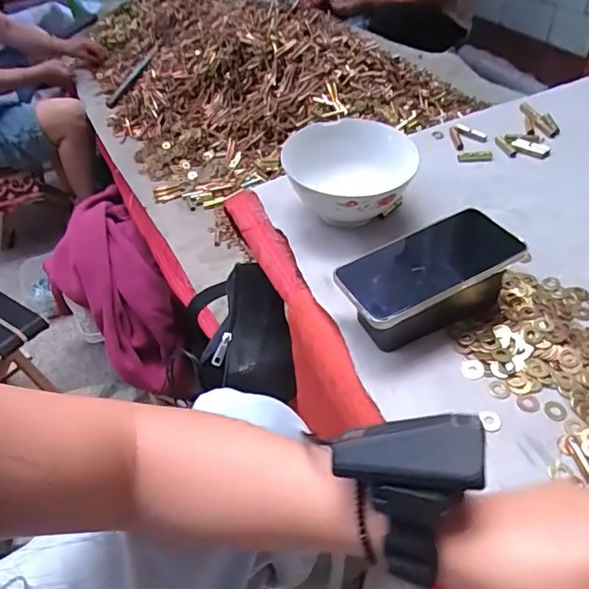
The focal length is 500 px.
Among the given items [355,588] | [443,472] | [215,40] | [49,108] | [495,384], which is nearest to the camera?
[443,472]

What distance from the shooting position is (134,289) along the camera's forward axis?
1005 mm

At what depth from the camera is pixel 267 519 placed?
0.268 m

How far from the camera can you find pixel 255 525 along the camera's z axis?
0.269 m

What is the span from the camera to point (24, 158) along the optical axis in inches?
53.38

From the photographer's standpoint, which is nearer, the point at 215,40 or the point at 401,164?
the point at 401,164

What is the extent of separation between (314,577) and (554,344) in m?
0.322

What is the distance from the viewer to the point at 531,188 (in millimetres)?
607

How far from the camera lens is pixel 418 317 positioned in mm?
430

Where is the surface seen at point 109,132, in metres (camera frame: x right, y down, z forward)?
(-0.430, -0.378, 1.174)

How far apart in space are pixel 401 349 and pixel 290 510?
0.224m

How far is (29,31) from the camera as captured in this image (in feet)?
4.711

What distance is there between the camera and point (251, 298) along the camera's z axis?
0.715 meters

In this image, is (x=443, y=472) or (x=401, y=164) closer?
(x=443, y=472)

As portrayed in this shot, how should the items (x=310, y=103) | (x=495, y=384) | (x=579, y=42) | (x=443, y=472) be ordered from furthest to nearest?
(x=579, y=42), (x=310, y=103), (x=495, y=384), (x=443, y=472)

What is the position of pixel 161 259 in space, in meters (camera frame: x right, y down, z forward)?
(-0.241, -0.064, 0.915)

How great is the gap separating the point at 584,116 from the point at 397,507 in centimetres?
68.2

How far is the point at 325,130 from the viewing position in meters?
0.572

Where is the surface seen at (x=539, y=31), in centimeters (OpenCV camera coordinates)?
(99.5, -106.6, 204.6)

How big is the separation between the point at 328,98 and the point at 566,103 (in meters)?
0.397

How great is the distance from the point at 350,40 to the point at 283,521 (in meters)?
1.117

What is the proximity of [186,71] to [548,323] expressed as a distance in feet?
3.176

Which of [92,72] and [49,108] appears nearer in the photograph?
[49,108]
